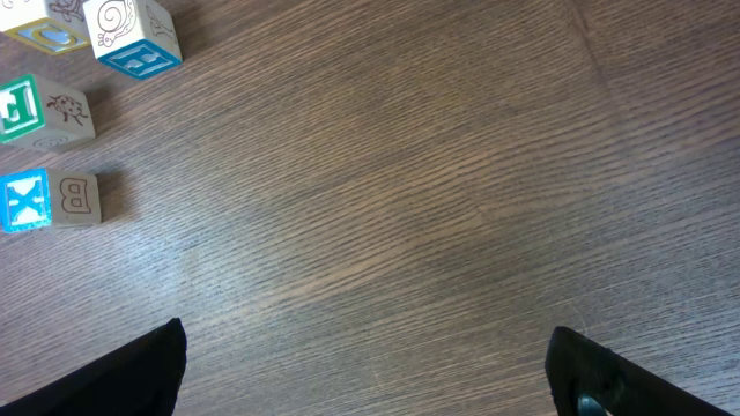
> What's the distance from my viewpoint to the blue-faced cube seen at (130, 23)? In mm, please. Roughly is fine. Answer in a sentence.
From the lens, the blue-faced cube seen at (130, 23) is about 185 mm away.
> Does the end effector have to travel left to line up with the blue-faced cube seen at (130, 23)? Return a boolean.
True
